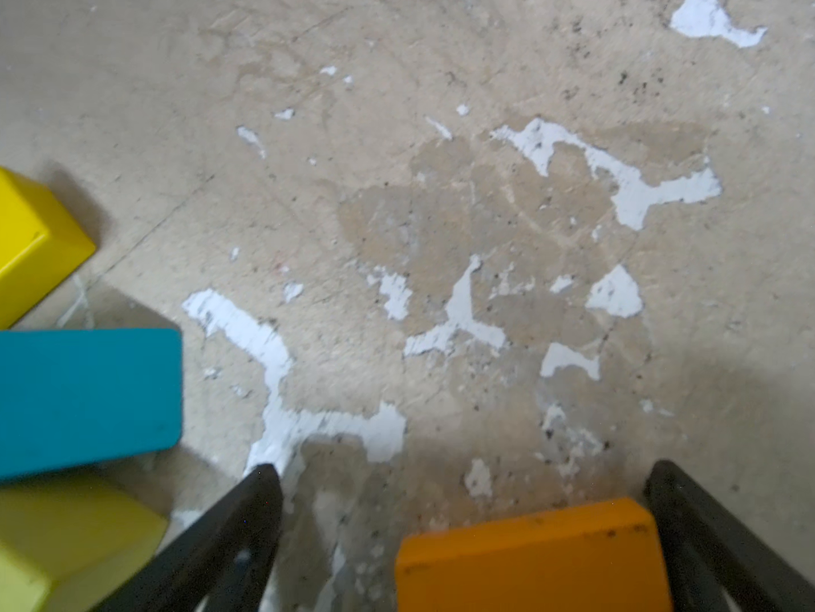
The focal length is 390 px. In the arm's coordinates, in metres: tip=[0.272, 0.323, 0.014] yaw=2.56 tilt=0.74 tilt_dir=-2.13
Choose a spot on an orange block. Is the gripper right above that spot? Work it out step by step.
Orange block: at (531, 555)
Spot straight below the gripper: (457, 483)
Error right in the image ≈ 0.015 m
Error up in the image ≈ -0.009 m
Image right, in the arm's axes = (cos(yaw), sin(yaw)) = (cos(2.56), sin(2.56)) = (-0.836, 0.549)
Image up, in the arm's axes = (-sin(yaw), cos(yaw)) = (-0.549, -0.836)
Move = error right × image right + error up × image up = 0.015 × (-0.836, 0.549) + (-0.009) × (-0.549, -0.836) = (-0.008, 0.016) m
Target = tip + move = (0.272, 0.323) + (-0.008, 0.016) = (0.264, 0.339) m
Distance to move = √((-0.008)² + 0.016²) = 0.018 m
Lined up (within 0.02 m)? 0.018 < 0.02, so yes
